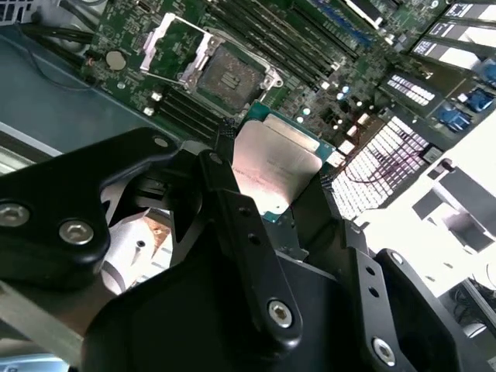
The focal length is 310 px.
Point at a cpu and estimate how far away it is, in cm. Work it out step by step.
Position in the image: (275, 163)
Endpoints: (237, 135), (303, 189)
Size in pixels = √((303 − 237)² + (189 − 135)²) = 85 px
Actual size ≈ 4.2 cm
Depth = focal length × actual size / size in pixels = 310 × 4.2 / 85 = 15.3 cm
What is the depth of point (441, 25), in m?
0.306
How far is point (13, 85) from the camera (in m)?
0.274
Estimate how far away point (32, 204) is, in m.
0.063
